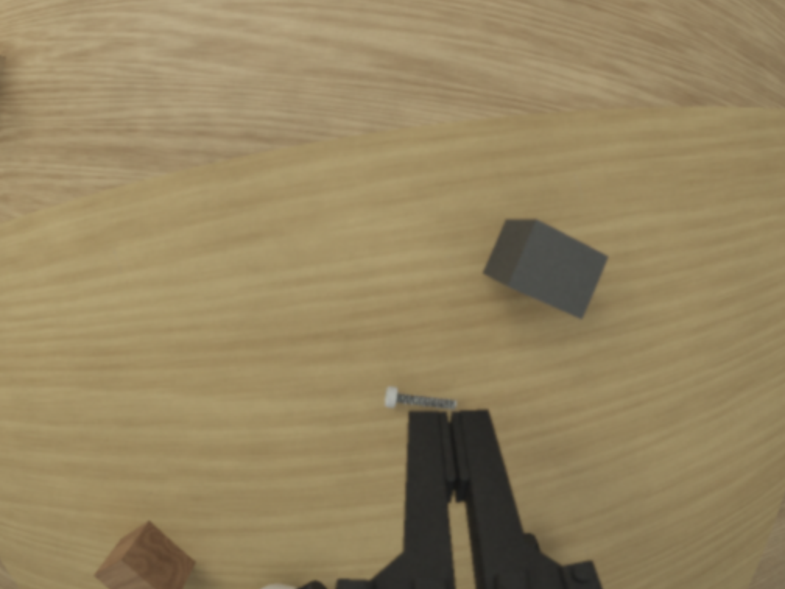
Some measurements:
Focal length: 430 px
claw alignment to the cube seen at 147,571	125mm to the left, 88mm down.
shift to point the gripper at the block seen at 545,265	29mm to the right, 40mm up.
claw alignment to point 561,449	55mm to the right, 48mm down.
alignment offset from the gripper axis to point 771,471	225mm to the right, 105mm down.
